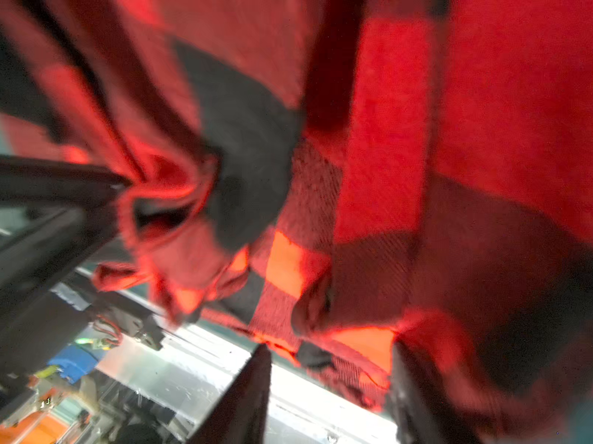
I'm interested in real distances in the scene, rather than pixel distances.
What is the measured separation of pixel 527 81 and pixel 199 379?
0.395 metres

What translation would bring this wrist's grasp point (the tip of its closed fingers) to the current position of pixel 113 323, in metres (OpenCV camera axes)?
(-0.200, 0.052, 0.193)

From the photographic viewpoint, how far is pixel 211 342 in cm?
23.4

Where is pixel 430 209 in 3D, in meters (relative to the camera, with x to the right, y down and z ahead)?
(0.034, -0.003, 0.061)

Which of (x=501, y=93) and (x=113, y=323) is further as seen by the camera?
(x=113, y=323)

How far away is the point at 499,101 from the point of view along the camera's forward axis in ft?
0.147

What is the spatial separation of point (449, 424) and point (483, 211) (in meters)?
0.051

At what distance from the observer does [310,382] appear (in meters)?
0.197

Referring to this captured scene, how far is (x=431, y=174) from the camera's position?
0.057m

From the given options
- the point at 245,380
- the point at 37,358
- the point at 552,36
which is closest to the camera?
the point at 552,36

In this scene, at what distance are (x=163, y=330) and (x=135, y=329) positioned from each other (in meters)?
0.026

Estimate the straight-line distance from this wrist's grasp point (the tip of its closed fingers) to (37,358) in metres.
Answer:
0.277

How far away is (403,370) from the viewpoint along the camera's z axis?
0.265 ft

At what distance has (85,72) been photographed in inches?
2.83

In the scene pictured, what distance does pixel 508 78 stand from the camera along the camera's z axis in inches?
1.68

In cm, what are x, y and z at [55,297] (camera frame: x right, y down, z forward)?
(-21.3, 6.2, 24.8)

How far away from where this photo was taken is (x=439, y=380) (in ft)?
0.257

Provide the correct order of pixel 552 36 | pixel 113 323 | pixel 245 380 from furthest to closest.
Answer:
pixel 113 323
pixel 245 380
pixel 552 36

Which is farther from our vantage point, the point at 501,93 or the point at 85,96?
the point at 85,96

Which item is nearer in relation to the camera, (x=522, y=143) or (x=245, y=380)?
(x=522, y=143)

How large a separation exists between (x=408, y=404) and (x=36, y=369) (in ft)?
1.023

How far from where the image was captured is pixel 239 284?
12.5 cm

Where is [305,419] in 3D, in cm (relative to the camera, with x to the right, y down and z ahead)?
(1.1, 18.6, 25.5)

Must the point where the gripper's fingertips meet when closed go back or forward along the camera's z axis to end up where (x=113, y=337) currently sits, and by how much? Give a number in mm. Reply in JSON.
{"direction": "forward", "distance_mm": 219}

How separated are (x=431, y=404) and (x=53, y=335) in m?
0.312

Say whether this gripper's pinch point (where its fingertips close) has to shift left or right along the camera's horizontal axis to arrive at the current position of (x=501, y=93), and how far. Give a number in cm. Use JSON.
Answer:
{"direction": "right", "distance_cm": 3.1}

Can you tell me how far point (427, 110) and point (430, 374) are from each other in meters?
0.077
